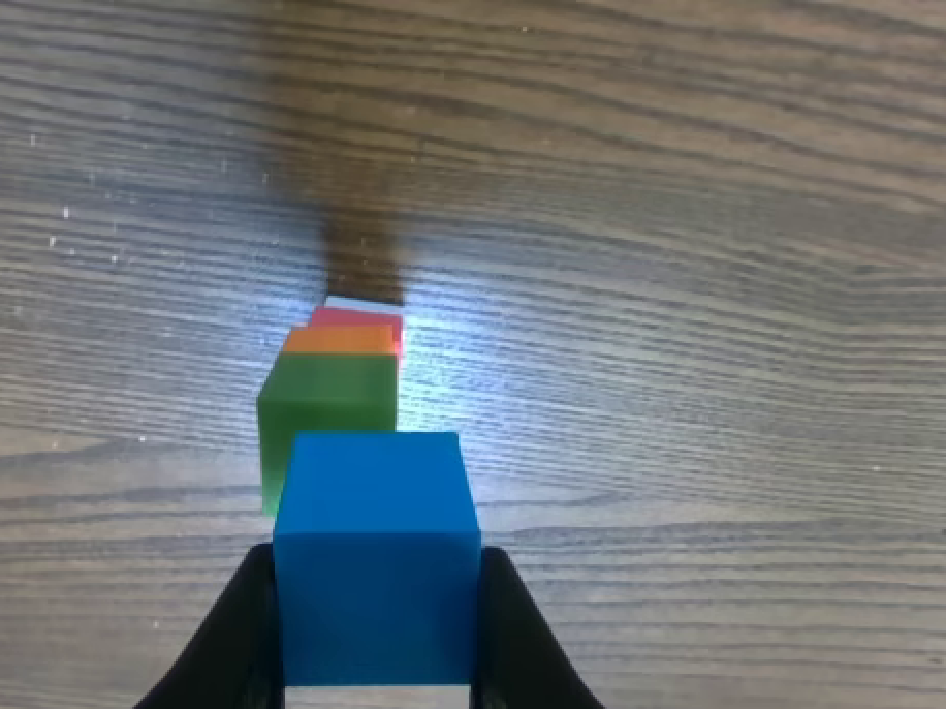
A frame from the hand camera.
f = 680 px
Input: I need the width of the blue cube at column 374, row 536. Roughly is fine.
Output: 1 inch
